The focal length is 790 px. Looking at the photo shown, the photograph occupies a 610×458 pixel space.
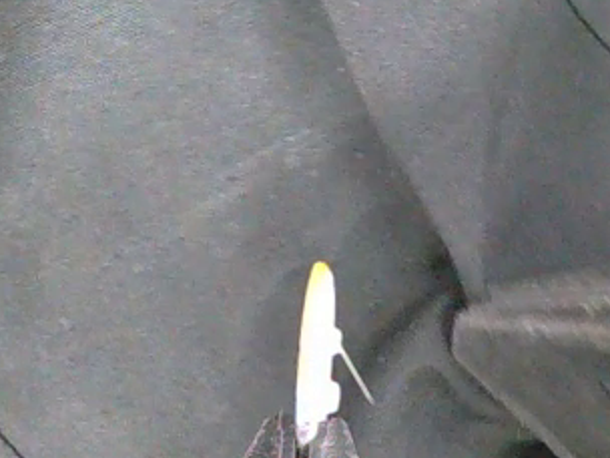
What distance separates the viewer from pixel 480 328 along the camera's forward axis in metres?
0.132

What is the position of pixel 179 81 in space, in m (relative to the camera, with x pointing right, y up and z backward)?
(-0.023, 0.027, -0.154)

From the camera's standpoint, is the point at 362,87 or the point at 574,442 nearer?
the point at 574,442

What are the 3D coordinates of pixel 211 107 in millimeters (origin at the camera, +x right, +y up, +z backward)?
(-17, 23, -154)

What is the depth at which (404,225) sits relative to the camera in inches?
5.96

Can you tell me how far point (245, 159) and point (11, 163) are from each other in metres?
0.044

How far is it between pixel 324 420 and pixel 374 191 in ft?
0.147

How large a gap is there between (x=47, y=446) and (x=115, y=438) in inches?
0.56

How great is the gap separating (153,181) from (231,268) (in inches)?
0.88

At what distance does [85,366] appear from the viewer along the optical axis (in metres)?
0.159

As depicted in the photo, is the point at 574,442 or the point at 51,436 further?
the point at 51,436

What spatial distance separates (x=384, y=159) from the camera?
0.150 meters

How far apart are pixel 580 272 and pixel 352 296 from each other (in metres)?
0.045

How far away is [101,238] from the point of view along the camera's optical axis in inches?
6.17

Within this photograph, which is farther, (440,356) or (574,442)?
(440,356)

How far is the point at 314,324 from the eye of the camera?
13.2 centimetres

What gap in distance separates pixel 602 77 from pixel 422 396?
0.231ft

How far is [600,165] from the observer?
0.152 meters

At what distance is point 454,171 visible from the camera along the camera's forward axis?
148mm

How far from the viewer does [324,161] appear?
0.153 m

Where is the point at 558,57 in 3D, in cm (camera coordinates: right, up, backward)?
(4.7, 3.1, -14.8)
